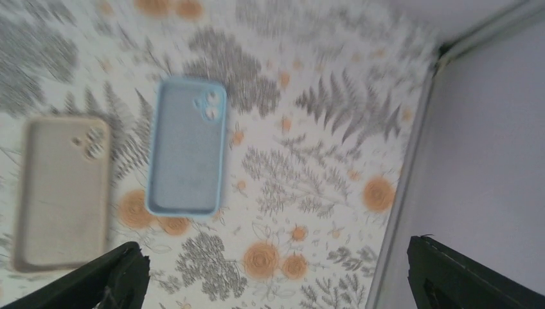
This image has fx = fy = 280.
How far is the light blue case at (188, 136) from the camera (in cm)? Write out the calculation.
True size ≈ 15.6 cm
Edge pixels: (181, 215), (194, 79)
Size in pixels = √((194 - 181)² + (215 - 79)²) = 137 px
Depth = focal length · true size / size in pixels = 280 · 15.6 / 137 = 31.9 cm
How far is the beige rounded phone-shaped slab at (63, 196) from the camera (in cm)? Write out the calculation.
True size ≈ 15.1 cm
Edge pixels: (56, 269), (71, 117)
Size in pixels = √((71 - 56)² + (269 - 117)²) = 153 px
Depth = focal length · true size / size in pixels = 280 · 15.1 / 153 = 27.6 cm
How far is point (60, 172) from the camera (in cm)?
27.6
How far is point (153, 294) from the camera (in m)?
0.285
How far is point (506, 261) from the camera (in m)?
0.267
